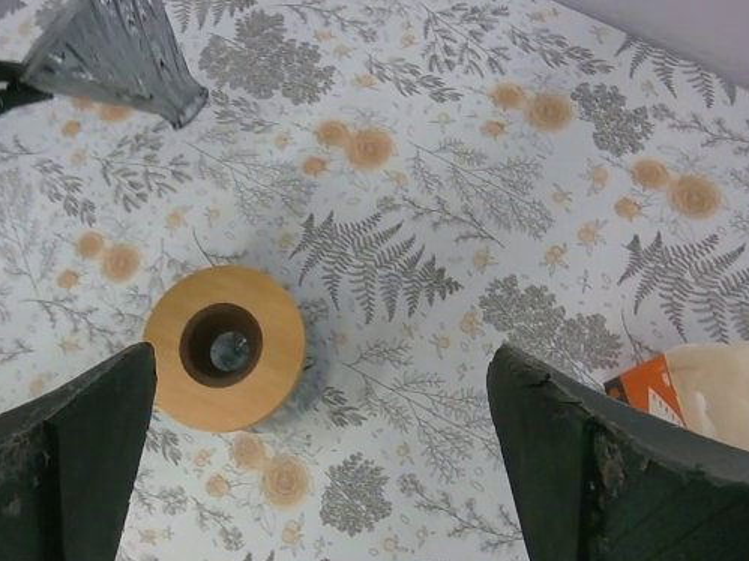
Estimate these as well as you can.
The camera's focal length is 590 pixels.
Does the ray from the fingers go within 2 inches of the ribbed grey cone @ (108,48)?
Nope.
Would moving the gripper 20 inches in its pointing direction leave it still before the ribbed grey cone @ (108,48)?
Nope.
